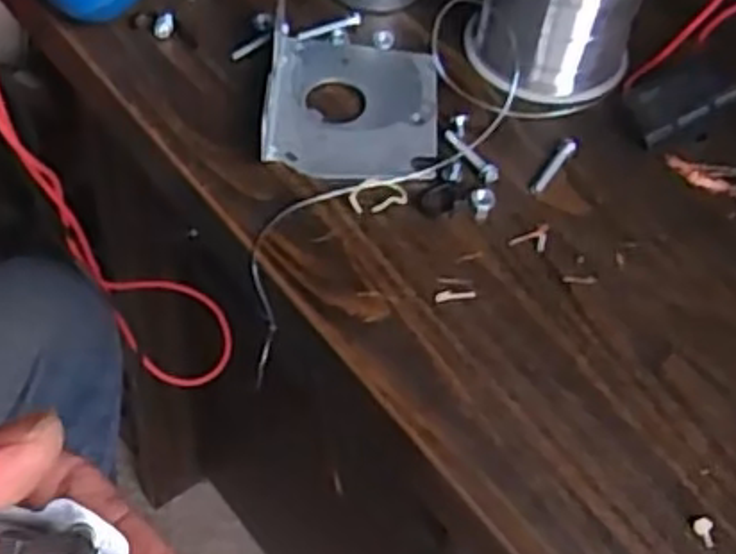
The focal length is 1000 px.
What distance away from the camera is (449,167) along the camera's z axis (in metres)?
0.356

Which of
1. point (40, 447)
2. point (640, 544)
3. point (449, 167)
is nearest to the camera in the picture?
point (40, 447)

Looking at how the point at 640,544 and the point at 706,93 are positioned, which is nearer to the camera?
the point at 640,544

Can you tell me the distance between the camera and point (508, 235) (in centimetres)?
34.5

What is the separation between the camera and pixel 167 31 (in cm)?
38.9

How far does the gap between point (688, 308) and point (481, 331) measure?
0.228ft

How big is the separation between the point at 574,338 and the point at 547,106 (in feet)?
0.336

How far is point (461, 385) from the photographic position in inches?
12.14

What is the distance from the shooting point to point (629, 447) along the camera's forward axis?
0.302m

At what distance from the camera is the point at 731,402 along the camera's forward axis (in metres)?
0.314

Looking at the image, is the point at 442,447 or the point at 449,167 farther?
the point at 449,167

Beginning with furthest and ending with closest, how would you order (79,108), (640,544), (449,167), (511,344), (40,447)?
(79,108)
(449,167)
(511,344)
(640,544)
(40,447)

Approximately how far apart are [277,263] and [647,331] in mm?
122

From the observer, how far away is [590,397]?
0.310 metres

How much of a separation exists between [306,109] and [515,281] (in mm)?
102

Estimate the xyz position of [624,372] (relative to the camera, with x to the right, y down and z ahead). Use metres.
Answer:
(0.080, 0.030, 0.317)

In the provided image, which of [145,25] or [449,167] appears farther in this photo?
[145,25]

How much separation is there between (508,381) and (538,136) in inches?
4.17

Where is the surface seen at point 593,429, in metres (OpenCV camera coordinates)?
(0.068, 0.046, 0.304)

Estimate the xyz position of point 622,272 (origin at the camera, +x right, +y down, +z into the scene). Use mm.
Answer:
(84, -1, 340)

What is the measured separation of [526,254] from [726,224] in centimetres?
7.3

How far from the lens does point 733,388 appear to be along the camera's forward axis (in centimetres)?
31.7

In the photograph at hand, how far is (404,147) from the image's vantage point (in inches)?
14.30
